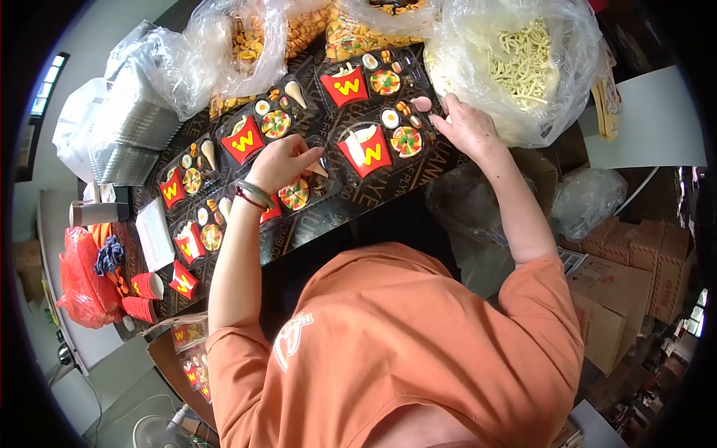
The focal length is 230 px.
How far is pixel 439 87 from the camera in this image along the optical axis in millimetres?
345

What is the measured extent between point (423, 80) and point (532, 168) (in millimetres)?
637

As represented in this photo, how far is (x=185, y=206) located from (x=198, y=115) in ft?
0.71

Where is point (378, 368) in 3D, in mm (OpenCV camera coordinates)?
(13, 129, 184)

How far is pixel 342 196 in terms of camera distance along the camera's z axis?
1.320 feet

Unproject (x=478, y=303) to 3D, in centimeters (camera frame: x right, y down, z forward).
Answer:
(14.2, 9.2, 24.9)

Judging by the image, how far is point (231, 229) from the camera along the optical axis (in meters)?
0.26

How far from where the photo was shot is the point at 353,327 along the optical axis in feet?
0.74

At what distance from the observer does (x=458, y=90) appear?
1.046ft

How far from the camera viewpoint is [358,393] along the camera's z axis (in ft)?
0.53

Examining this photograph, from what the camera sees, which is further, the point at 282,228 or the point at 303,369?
the point at 282,228

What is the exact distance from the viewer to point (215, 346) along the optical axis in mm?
233

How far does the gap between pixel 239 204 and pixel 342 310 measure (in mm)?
179

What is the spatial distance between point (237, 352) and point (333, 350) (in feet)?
0.42

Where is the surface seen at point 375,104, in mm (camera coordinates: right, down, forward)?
(20, -229, 378)

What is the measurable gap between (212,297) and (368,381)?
0.778ft

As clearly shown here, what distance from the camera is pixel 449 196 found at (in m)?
0.77

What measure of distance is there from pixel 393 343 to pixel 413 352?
0.075 feet

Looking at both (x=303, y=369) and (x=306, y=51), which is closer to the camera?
(x=303, y=369)

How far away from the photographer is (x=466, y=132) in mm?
284
